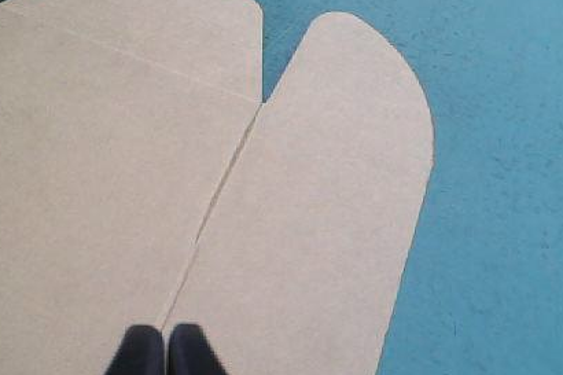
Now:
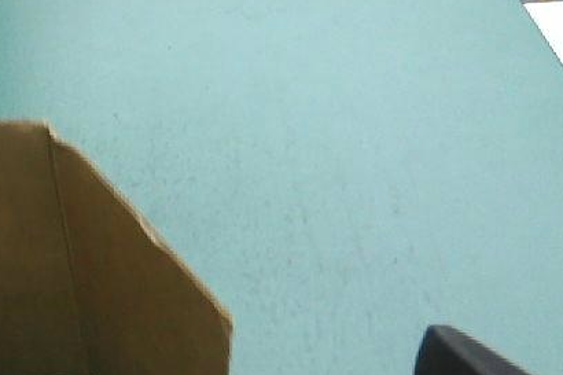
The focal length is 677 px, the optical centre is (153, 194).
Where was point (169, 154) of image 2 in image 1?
[447, 28]
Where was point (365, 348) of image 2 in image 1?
out of view
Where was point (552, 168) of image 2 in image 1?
out of view
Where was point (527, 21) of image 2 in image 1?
out of view
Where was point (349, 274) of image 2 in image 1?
out of view
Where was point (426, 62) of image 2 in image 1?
out of view
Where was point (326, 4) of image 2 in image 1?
out of view
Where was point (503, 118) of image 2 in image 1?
out of view
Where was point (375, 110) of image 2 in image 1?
out of view
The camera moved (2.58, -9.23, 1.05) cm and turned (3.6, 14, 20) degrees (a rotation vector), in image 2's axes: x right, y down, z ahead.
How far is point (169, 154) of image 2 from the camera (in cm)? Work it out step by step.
Match in image 1: (447, 28)
Lens distortion: small
Corrected for the turn = (447, 28) rotated by (-3.6, -14, -20) degrees = (206, 24)
Shift in y = 24 - 154 = -130 px
Pixels from centre = 24 - 194 = -170 px
Depth = (focal length * move down - pixels from centre * move ahead) / shift = (677 * (-9.23) - (-170) * 1.05) / (-130) = (-6248.71 - (-178.5)) / (-130) = -6070.21 / (-130) = 46.7 cm
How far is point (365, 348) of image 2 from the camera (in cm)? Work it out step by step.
Match in image 1: out of view, so can't triangulate
Depth ~ 38.3 cm
